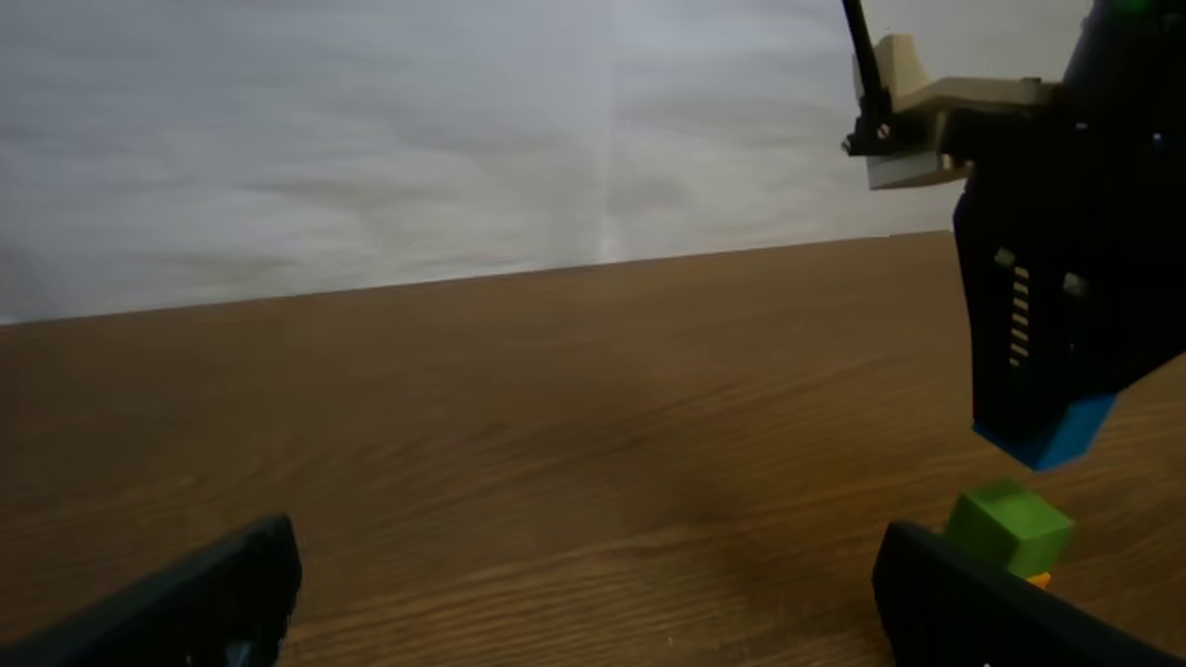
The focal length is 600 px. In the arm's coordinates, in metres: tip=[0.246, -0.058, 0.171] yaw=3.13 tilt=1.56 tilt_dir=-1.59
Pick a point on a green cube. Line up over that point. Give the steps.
Green cube: pixel (1012, 525)
Where the gripper would land: below the picture
Error right in the picture ≈ 0.146 m
Error up in the picture ≈ 0.092 m
Picture right, in the arm's axes = (cos(yaw), sin(yaw)) = (cos(3.13), sin(3.13)) = (-1.000, 0.012)
Picture up, in the arm's axes = (-sin(yaw), cos(yaw)) = (-0.012, -1.000)
Move = error right * picture right + error up * picture up = 0.146 * (-1.000, 0.012) + 0.092 * (-0.012, -1.000) = (-0.147, -0.090) m
Target = tip + move = (0.246, -0.058) + (-0.147, -0.090) = (0.099, -0.148) m
Distance to move = sqrt((-0.147)^2 + (-0.090)^2) = 0.172 m
Lined up before the move (within 0.02 m)? 0.172 >= 0.02, so no
